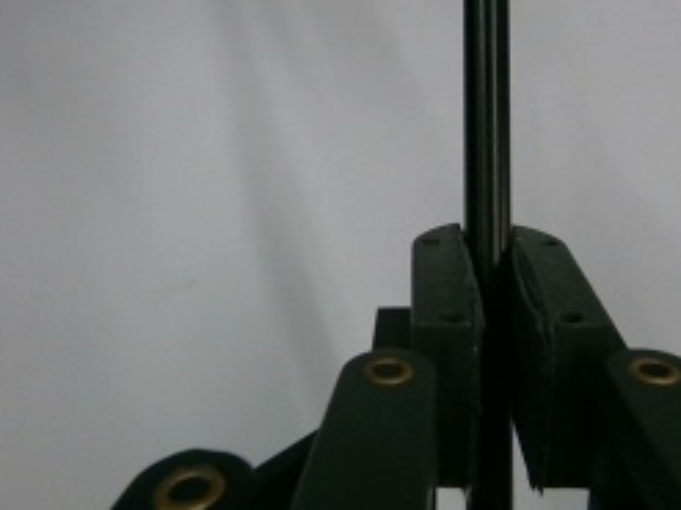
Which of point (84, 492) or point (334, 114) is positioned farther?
point (334, 114)

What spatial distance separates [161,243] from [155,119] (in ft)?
0.143

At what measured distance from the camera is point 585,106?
0.753 ft

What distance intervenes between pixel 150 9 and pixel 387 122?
3.56 inches

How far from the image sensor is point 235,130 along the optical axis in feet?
0.657

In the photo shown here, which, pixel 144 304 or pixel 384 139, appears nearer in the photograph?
pixel 144 304

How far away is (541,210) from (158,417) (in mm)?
137

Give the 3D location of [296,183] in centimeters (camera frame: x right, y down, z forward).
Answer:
(-1.3, -2.3, 19.5)

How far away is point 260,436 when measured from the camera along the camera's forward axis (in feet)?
0.530

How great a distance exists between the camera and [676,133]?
0.231m

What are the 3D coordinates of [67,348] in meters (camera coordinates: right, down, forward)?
(-0.068, 0.024, 0.165)

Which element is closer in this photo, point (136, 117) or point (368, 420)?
point (368, 420)

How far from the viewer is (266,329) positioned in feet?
0.570

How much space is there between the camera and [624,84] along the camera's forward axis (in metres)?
0.239

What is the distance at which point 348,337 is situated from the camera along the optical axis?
6.93 inches

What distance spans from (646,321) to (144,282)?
15.8cm

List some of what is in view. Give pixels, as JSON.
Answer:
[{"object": "handle", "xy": [483, 89]}]

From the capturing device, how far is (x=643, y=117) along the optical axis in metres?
0.232
